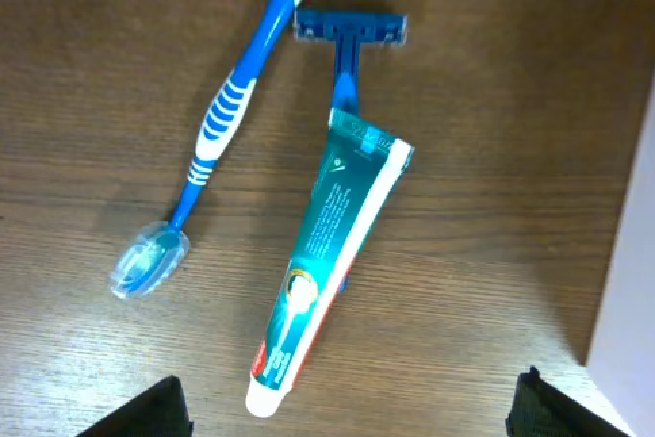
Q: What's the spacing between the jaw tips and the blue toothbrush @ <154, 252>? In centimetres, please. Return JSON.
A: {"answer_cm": 12.3}
